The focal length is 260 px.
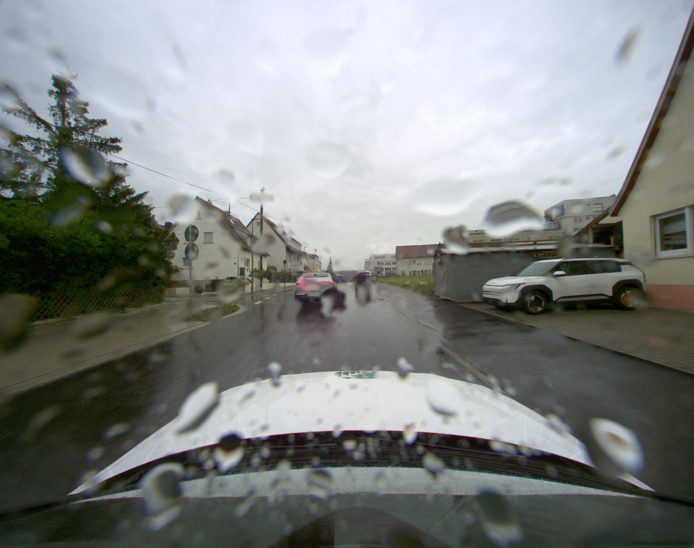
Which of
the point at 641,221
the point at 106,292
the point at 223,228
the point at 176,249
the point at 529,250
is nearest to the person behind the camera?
the point at 641,221

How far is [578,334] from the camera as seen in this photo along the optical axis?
501 centimetres

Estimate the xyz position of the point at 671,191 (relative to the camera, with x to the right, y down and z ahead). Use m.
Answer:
(9.24, -2.31, 7.49)

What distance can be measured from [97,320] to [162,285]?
12.4 ft

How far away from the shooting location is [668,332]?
4823mm

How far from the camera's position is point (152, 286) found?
38.4 feet

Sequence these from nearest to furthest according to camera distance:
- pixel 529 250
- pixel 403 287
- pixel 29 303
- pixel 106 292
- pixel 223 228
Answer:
pixel 29 303, pixel 106 292, pixel 529 250, pixel 403 287, pixel 223 228

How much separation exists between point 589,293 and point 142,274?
52.0 ft

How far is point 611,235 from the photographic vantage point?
11234 mm

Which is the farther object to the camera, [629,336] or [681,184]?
[681,184]

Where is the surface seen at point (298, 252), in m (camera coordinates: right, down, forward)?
(-10.92, -4.02, 53.40)

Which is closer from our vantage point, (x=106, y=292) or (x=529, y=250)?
(x=106, y=292)

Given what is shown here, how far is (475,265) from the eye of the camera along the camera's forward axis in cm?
1069

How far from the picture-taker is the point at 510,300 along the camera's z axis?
756 centimetres

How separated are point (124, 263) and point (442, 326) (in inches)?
435

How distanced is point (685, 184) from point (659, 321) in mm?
4451

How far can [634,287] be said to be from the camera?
24.8ft

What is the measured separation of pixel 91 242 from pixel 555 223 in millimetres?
90973

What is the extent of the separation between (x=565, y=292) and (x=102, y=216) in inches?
617

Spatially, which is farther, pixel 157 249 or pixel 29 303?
pixel 157 249

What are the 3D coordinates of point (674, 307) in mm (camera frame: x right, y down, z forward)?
(9303, 983, 7478)

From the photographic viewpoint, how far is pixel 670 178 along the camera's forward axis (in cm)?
752

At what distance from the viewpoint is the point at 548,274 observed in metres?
7.53
